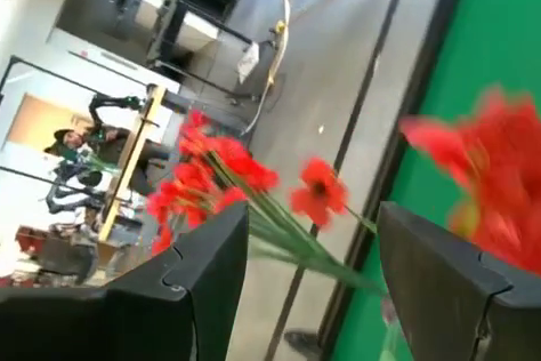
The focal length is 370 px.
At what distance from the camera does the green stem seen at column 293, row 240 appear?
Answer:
12.0 inches
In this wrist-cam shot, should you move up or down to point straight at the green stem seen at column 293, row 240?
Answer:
down
